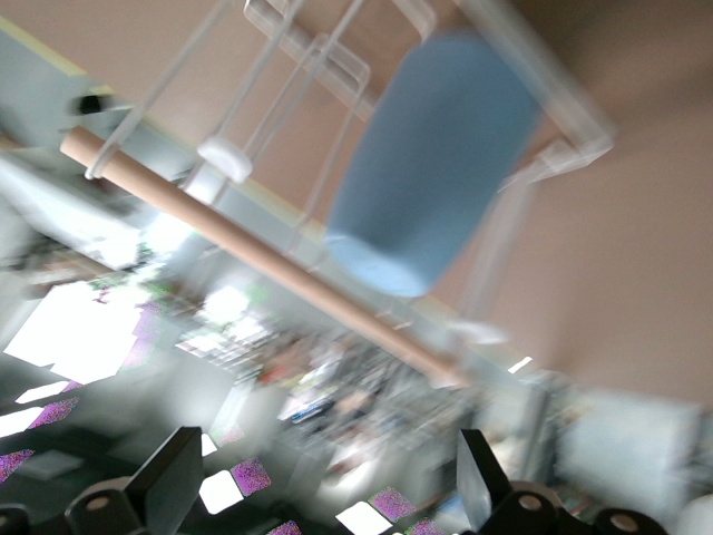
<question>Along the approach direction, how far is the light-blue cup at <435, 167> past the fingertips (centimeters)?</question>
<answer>5.1 centimeters more.</answer>
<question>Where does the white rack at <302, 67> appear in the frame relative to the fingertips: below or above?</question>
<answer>In the frame, the white rack at <302, 67> is above the fingertips.</answer>
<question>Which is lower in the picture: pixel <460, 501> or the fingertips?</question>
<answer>Pixel <460, 501> is lower in the picture.</answer>
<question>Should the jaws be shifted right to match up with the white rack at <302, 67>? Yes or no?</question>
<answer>no</answer>
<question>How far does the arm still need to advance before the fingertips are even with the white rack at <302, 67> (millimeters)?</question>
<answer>184 millimeters more.</answer>
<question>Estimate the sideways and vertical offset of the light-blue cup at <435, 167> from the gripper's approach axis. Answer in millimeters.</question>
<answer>You'd move 46 millimeters to the right and 108 millimeters up.</answer>
